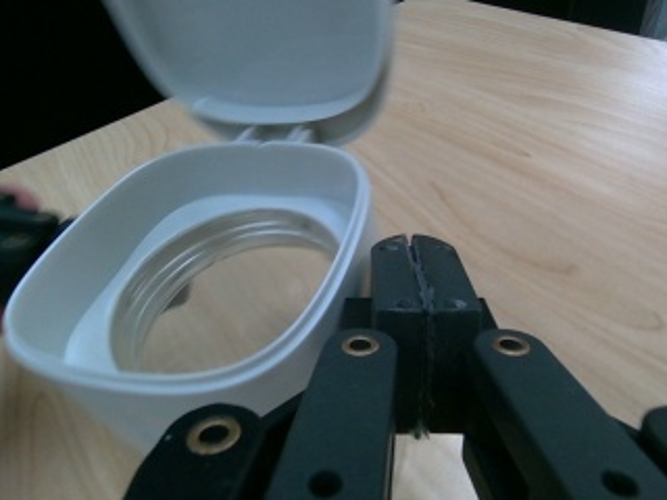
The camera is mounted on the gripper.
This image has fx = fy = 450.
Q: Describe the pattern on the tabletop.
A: It has a light wood-grain pattern.
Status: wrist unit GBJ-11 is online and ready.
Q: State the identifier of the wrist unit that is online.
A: The wrist unit that is online is GBJ-11.
Q: which of the wooden table @ (607,178) and the surface at (624,98) does the camera see from farther away
Answer in a sentence.
A: As for the wooden table @ (607,178) and the surface at (624,98), the farther away is the surface at (624,98).
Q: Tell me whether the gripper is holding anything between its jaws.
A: No, the jaws are closed together.
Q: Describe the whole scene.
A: A white plastic container with its hinged lid raised is on a pale wooden surface, and a round opening with clear ridged sides is visible inside it. A black gripper reaches in from the bottom of the view, and another dark object is partly visible at the left edge.
Q: The surface at (615,298) — depth? Answer in a sentence.
A: From where the picture was taken, the surface at (615,298) is about 183 mm away.
